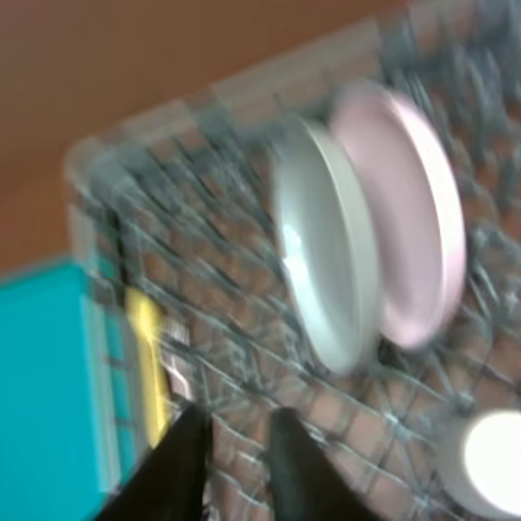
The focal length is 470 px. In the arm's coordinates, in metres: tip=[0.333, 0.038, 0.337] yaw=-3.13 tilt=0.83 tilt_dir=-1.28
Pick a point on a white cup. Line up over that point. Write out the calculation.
White cup: at (505, 468)
Going straight down, the gripper lands at: (354, 435)
Offset right in the image ≈ 0.092 m
Offset up in the image ≈ -0.018 m
Image right, in the arm's axes = (cos(yaw), sin(yaw)) = (cos(-3.13), sin(-3.13)) = (-1.000, -0.012)
Image up, in the arm's axes = (-sin(yaw), cos(yaw)) = (0.012, -1.000)
Move = offset right × image right + offset up × image up = 0.092 × (-1.000, -0.012) + (-0.018) × (0.012, -1.000) = (-0.092, 0.017) m
Goal = tip + move = (0.333, 0.038) + (-0.092, 0.017) = (0.241, 0.055) m
Distance to move = √((-0.092)² + 0.017²) = 0.094 m
Lined up already (within 0.02 m)? 0.094 ≥ 0.02, so no
